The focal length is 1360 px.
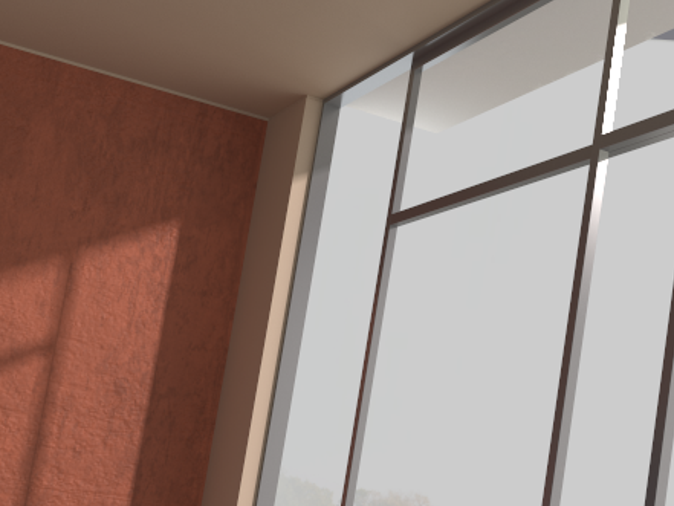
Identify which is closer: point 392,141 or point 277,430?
point 277,430

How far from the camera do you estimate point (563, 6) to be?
528 cm

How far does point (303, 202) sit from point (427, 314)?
57.2ft

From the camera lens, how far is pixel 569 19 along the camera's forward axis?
5387 mm

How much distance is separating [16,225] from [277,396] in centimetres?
154

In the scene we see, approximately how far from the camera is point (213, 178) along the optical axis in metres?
7.32

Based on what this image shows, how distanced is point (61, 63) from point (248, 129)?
1003mm

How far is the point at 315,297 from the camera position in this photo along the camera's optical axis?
24.9 meters

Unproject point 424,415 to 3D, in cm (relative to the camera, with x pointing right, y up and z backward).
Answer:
(153, -285, -2375)

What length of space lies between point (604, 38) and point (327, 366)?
1922 centimetres

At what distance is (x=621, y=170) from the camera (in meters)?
23.8

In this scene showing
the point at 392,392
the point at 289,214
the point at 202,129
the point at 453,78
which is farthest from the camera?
the point at 392,392

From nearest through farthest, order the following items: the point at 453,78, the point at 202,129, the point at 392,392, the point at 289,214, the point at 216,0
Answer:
the point at 216,0 → the point at 453,78 → the point at 289,214 → the point at 202,129 → the point at 392,392

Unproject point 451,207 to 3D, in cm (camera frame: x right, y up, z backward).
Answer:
(46, 18, -542)

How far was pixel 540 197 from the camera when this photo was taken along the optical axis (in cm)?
2407

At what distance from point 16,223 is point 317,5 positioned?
2086 mm

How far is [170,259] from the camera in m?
7.17

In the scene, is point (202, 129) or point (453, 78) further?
point (202, 129)

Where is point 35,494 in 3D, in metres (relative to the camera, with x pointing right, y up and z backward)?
(-1.47, -1.19, -6.77)

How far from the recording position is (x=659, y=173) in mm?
23540

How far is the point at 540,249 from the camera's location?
23.8 m

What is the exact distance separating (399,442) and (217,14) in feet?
60.0

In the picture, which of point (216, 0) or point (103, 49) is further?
point (103, 49)
